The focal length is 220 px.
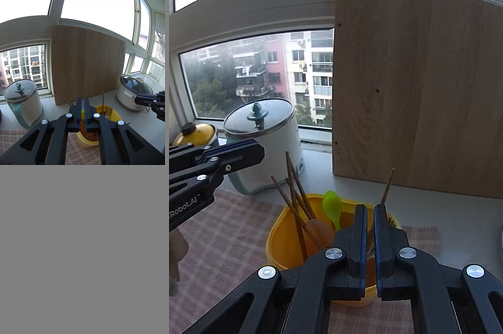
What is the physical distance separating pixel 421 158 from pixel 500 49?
0.27 meters

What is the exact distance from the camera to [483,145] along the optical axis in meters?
0.35

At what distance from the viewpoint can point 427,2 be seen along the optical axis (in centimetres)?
26.0

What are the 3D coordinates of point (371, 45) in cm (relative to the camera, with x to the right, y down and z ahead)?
(5.5, -21.4, 33.4)

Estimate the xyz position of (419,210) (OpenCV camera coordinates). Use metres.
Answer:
(0.169, 0.091, 0.411)

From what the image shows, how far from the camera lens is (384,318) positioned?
0.26m

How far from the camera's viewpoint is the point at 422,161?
16.54 inches

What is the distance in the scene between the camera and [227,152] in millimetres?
159

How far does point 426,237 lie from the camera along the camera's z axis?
1.162 ft

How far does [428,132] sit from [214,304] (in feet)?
1.68

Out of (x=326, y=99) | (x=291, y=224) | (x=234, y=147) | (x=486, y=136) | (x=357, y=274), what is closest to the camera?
(x=357, y=274)

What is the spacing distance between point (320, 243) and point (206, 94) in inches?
28.03

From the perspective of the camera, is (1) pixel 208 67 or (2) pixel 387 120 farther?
(1) pixel 208 67

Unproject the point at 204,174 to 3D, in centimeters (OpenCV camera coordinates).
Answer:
(-9.1, 0.7, 12.7)

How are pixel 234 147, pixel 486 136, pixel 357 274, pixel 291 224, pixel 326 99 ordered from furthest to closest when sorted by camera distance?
pixel 326 99
pixel 486 136
pixel 291 224
pixel 234 147
pixel 357 274

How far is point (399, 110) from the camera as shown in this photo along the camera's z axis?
0.38m

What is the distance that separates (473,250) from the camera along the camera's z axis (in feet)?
1.05

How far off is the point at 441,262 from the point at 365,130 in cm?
29.1

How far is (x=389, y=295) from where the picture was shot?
0.07 meters

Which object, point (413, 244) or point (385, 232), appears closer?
point (385, 232)

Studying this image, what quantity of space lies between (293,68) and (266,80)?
10.2 centimetres

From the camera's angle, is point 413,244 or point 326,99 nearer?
point 413,244

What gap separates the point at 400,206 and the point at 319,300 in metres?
0.40
